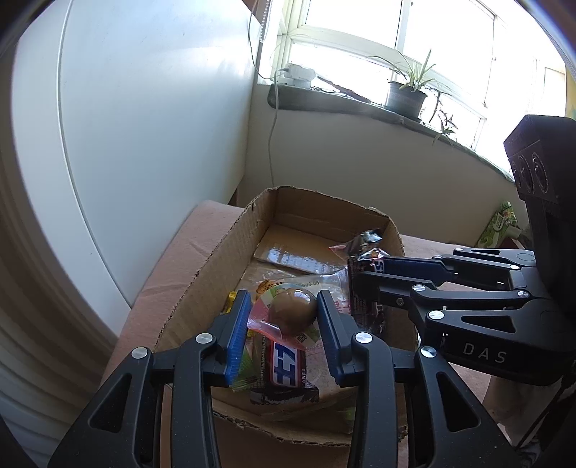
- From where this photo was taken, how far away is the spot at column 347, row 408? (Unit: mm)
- around 130 mm
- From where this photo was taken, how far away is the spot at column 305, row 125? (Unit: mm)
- around 615 mm
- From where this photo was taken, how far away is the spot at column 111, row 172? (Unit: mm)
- around 134 mm
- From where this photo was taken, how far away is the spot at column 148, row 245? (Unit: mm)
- around 219 mm
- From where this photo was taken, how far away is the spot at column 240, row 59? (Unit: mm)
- around 369 mm
